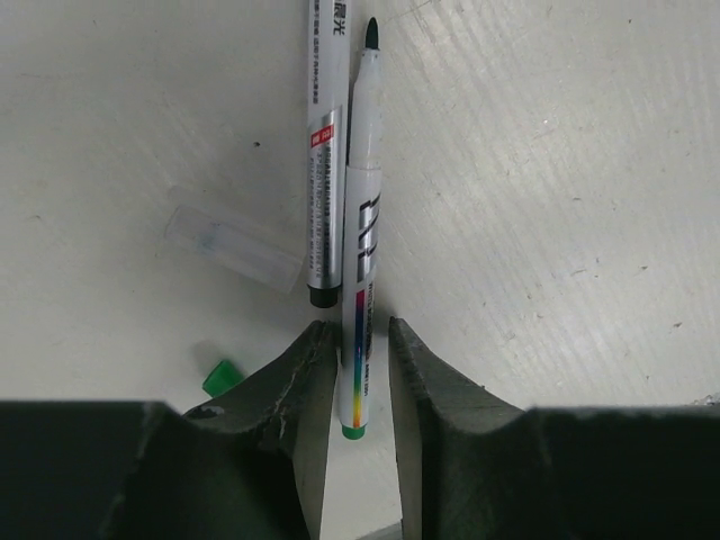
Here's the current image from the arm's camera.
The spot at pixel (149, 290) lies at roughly 0.143 meters from the camera.
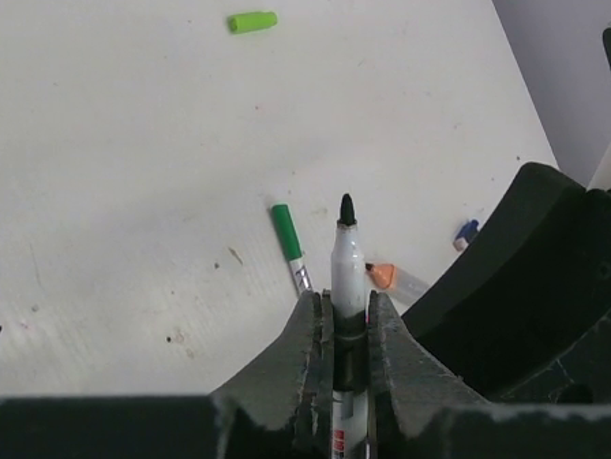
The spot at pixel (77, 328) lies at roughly 0.308 meters from the camera.
